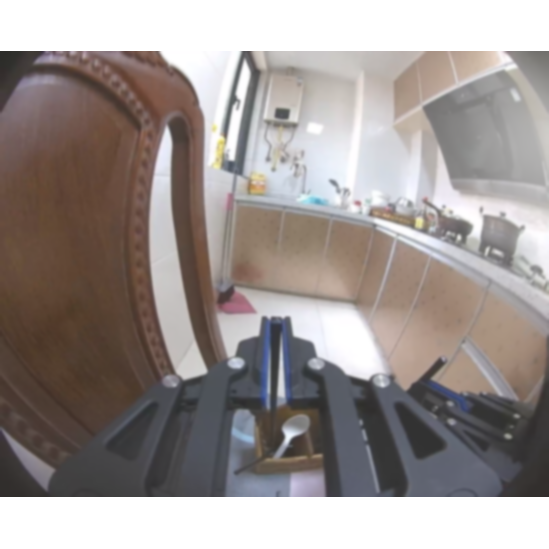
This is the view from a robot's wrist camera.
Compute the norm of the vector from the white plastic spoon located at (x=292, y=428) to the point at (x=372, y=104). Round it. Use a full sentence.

Going straight from the white plastic spoon located at (x=292, y=428) to the point at (x=372, y=104) covers 2.26 m.

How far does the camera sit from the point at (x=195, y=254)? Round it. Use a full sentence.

From the lens, the point at (x=195, y=254) is about 0.24 m away.

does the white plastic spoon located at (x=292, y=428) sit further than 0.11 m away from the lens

yep

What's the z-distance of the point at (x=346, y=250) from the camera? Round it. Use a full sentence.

The camera is separated from the point at (x=346, y=250) by 1.66 m.

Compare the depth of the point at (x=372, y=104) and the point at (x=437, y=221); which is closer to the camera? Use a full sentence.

Between the point at (x=372, y=104) and the point at (x=437, y=221), the one more in the foreground is the point at (x=437, y=221).

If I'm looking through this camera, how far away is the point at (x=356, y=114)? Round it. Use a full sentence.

Looking through the camera, the point at (x=356, y=114) is about 1.54 m away.

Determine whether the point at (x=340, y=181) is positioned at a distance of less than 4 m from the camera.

yep

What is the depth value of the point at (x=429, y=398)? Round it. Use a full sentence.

The z-distance from the camera to the point at (x=429, y=398) is 0.11 m.

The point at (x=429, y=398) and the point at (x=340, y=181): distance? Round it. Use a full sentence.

The point at (x=340, y=181) lies at a distance from the point at (x=429, y=398) of about 2.08 m.

